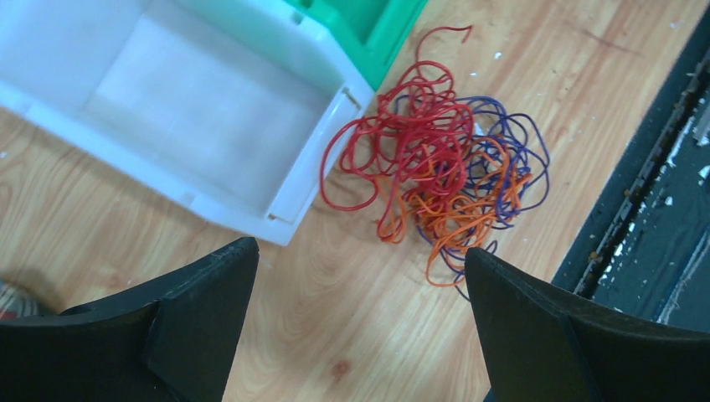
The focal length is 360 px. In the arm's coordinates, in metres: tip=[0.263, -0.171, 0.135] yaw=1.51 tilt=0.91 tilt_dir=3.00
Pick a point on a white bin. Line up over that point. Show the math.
White bin: at (205, 100)
Going straight down, the gripper lands at: (343, 234)
Error right in the image ≈ -0.102 m
Error up in the image ≈ 0.095 m
Image right, in the arm's axes = (cos(yaw), sin(yaw)) = (cos(1.51), sin(1.51)) = (0.061, 0.998)
Image up, in the arm's axes = (-sin(yaw), cos(yaw)) = (-0.998, 0.061)
Move = error right × image right + error up × image up = -0.102 × (0.061, 0.998) + 0.095 × (-0.998, 0.061) = (-0.101, -0.096) m
New position = tip + move = (0.263, -0.171) + (-0.101, -0.096) = (0.162, -0.267) m
Distance to move = √((-0.101)² + (-0.096)²) = 0.139 m
Lined up already (within 0.02 m)? 0.139 ≥ 0.02, so no
